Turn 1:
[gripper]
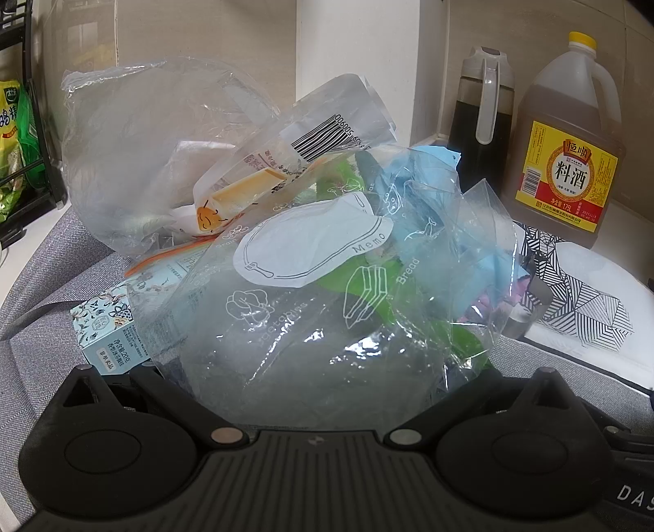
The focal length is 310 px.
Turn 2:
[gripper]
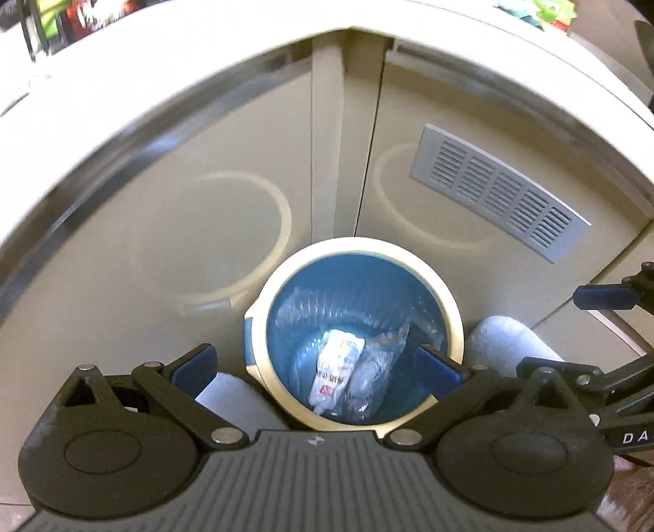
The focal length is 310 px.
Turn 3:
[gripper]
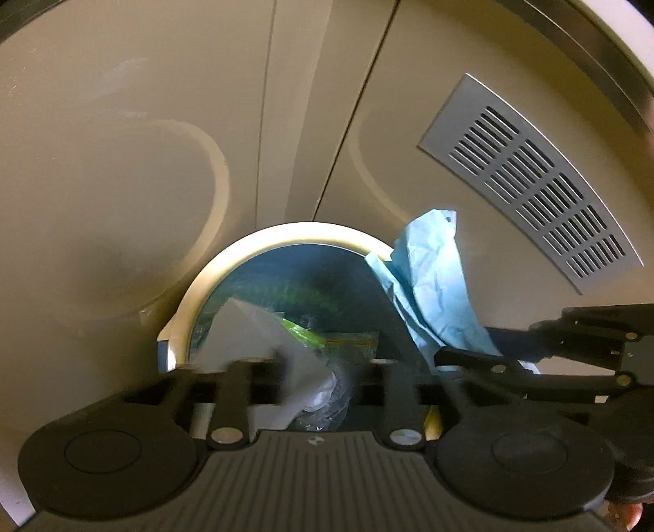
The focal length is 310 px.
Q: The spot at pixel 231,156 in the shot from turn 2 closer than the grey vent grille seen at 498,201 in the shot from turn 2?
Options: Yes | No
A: Yes
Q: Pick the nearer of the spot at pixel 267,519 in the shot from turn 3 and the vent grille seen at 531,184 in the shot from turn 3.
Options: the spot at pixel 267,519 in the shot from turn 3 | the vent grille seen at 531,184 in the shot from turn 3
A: the spot at pixel 267,519 in the shot from turn 3
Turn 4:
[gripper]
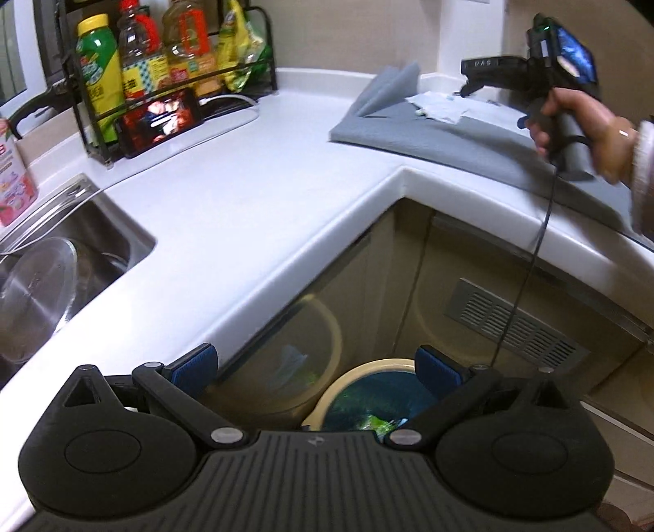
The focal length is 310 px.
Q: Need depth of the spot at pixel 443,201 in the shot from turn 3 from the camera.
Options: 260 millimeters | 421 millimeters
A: 260 millimeters
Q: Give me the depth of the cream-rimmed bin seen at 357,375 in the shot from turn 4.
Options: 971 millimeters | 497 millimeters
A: 497 millimeters
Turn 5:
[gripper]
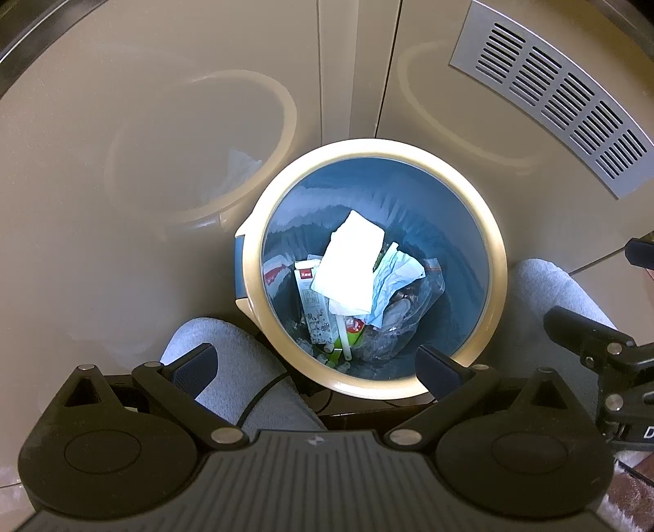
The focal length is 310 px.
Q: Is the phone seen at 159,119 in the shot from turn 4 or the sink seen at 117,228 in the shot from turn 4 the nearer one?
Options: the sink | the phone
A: the sink
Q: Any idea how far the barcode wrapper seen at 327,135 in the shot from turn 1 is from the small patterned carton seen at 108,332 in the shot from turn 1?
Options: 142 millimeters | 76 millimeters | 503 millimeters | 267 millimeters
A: 142 millimeters
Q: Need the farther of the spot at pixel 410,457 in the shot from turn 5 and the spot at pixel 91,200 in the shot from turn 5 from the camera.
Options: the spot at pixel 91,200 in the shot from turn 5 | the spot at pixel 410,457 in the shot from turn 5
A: the spot at pixel 91,200 in the shot from turn 5
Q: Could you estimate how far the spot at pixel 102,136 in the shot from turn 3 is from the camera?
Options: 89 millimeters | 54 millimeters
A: 89 millimeters
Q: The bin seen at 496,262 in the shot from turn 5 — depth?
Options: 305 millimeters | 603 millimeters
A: 305 millimeters
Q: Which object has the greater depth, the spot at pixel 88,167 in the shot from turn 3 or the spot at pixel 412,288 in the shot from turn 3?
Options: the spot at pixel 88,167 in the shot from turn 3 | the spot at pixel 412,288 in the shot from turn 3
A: the spot at pixel 412,288 in the shot from turn 3
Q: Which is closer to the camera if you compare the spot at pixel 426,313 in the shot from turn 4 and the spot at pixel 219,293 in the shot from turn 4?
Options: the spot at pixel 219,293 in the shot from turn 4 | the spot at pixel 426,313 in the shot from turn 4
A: the spot at pixel 219,293 in the shot from turn 4
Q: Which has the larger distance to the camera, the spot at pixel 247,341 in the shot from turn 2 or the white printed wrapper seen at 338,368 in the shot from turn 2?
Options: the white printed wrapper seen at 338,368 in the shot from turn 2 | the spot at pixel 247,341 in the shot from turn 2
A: the white printed wrapper seen at 338,368 in the shot from turn 2
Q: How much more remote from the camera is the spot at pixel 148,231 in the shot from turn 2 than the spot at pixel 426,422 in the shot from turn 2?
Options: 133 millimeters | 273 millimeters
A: 133 millimeters
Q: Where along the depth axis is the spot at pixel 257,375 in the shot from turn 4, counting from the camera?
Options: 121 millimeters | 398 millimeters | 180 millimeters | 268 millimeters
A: 268 millimeters
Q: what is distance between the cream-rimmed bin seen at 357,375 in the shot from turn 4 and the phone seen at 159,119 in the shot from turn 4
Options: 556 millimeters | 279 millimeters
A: 556 millimeters
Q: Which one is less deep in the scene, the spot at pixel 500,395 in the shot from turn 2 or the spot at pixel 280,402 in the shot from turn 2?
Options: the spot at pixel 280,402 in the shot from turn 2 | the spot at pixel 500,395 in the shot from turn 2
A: the spot at pixel 500,395 in the shot from turn 2
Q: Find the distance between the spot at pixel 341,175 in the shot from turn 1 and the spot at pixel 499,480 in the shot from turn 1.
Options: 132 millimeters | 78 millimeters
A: 132 millimeters
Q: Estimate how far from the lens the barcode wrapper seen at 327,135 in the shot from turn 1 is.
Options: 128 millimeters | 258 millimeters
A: 128 millimeters
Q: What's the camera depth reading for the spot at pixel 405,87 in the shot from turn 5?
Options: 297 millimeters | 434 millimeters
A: 297 millimeters
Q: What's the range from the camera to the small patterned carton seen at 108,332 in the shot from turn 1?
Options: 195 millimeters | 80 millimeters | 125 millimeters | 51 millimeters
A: 125 millimeters
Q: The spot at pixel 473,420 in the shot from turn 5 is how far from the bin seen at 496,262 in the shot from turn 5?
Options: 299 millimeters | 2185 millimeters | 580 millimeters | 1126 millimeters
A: 299 millimeters
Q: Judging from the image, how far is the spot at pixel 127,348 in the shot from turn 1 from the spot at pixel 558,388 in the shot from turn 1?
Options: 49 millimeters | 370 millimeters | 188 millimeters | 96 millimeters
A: 188 millimeters
